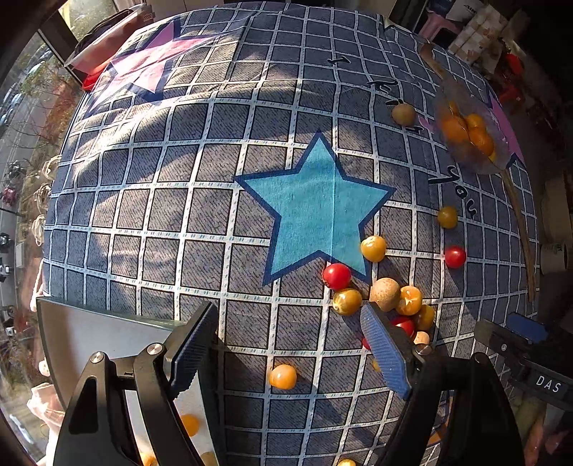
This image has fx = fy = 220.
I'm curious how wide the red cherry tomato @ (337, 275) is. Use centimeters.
About 2.1 cm.
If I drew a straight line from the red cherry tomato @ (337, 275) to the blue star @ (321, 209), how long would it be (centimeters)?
~5.5 cm
